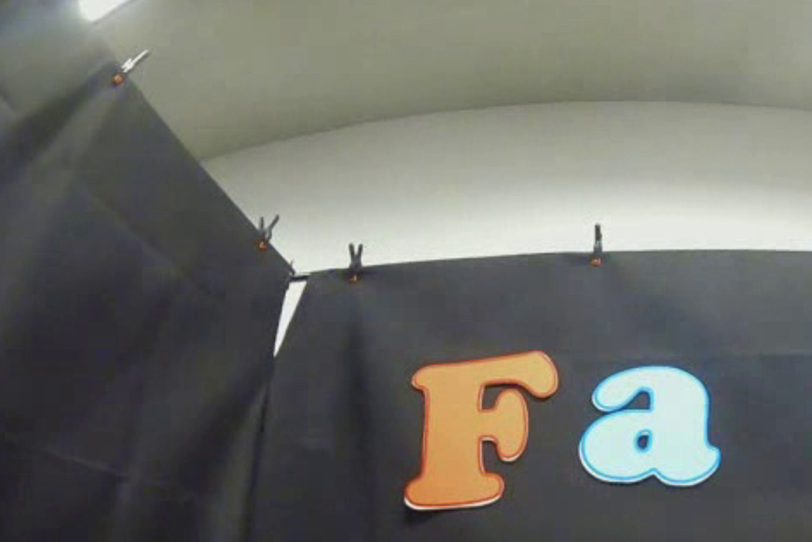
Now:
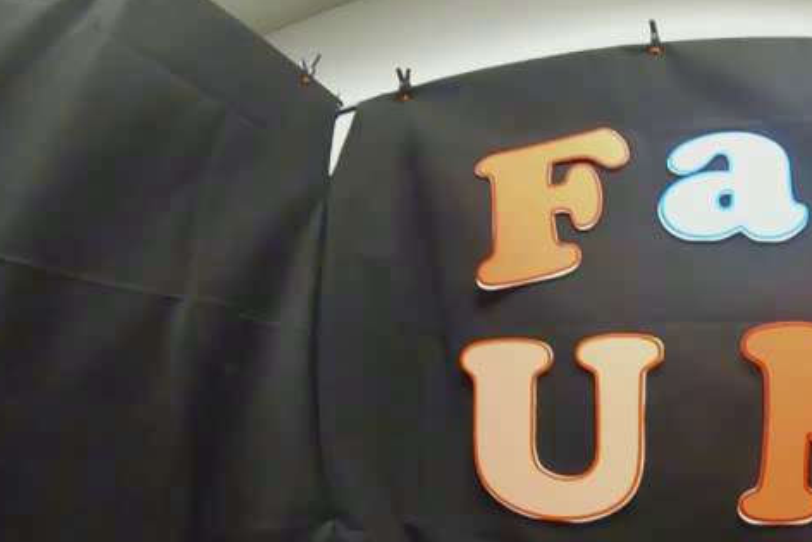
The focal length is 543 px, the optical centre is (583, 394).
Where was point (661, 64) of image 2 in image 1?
[600, 278]
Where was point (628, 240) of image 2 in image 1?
[549, 475]
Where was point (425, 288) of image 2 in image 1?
[357, 486]
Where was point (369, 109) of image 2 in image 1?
[318, 283]
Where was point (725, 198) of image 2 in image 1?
[643, 439]
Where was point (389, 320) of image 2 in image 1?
[321, 516]
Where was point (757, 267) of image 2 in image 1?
[667, 509]
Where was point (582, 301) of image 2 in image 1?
[501, 530]
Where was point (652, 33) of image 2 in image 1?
[597, 240]
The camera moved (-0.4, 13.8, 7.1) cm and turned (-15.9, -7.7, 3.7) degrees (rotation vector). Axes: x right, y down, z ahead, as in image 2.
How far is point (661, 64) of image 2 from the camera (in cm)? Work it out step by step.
Match in image 1: (600, 278)
Lens distortion: too large to triangulate
Depth ≈ 68.5 cm
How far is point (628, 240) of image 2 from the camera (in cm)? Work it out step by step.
Match in image 1: (549, 475)
Lens distortion: too large to triangulate
Depth ≈ 65.9 cm
